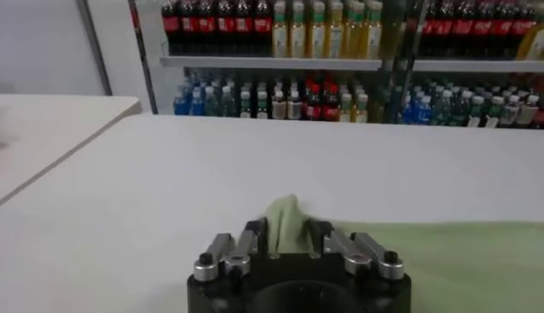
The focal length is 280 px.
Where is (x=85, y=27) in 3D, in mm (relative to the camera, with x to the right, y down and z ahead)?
(-1150, -794, 1687)

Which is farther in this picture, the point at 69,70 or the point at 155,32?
the point at 69,70

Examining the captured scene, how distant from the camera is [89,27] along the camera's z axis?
1.69 meters

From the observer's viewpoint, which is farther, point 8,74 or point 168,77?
point 8,74

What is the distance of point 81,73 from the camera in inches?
72.67

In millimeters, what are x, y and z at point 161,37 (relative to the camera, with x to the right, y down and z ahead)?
(-449, -477, 1106)

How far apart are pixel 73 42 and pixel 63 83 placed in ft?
1.02

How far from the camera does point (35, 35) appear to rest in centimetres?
171.9

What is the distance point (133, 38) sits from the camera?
5.716 ft

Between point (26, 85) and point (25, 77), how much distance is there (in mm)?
60

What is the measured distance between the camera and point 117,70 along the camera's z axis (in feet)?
6.07

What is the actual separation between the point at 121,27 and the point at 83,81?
47.7cm

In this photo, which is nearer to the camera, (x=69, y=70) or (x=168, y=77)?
(x=168, y=77)

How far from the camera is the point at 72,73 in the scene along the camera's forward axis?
184.7cm

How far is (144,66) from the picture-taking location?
1.07m

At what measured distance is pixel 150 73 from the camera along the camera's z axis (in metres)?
1.10

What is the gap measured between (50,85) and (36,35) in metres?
0.32
